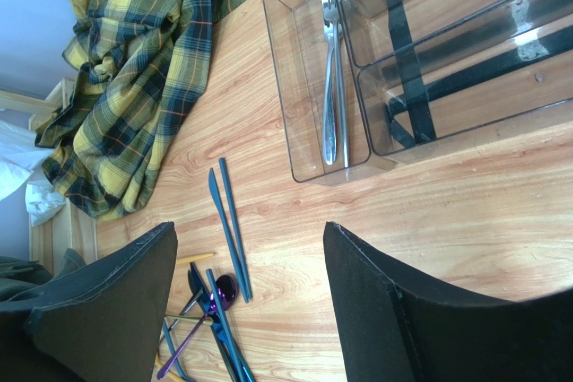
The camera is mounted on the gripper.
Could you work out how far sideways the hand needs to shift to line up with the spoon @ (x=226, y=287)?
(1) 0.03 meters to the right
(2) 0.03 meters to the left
2
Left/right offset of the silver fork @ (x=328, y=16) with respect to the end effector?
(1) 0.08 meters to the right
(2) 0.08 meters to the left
1
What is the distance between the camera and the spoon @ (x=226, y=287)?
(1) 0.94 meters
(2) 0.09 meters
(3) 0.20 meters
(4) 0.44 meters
4
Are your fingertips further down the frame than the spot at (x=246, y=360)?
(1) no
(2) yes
1
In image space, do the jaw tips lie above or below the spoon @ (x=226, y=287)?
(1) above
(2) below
1
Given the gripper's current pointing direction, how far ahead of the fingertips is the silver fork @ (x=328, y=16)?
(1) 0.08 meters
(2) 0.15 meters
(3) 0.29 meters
3
